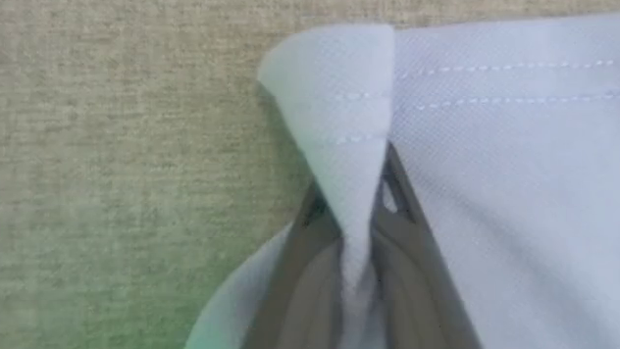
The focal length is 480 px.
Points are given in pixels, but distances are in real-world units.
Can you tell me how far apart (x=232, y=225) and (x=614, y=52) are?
0.316 feet

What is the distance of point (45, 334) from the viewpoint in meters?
0.093

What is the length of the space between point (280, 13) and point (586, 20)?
0.234 feet

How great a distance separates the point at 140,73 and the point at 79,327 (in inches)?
1.92

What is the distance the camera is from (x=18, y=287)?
0.092m

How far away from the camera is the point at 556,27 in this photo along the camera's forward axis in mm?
103

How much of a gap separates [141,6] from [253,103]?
0.098 ft

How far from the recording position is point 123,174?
0.308ft

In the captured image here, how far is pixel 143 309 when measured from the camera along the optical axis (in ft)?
0.309

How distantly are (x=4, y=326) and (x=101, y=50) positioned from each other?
54 millimetres

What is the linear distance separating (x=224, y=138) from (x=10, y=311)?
49 mm

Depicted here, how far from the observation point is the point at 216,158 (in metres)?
0.095

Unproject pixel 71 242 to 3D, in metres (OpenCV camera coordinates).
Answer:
(-0.044, 0.012, 0.093)

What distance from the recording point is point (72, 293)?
0.306 feet

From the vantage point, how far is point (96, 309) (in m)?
0.094

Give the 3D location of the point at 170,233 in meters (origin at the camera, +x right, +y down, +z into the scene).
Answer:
(-0.026, 0.011, 0.094)

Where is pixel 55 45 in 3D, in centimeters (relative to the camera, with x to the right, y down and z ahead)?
(-5.0, -2.5, 9.4)

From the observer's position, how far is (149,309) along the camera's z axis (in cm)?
9.4
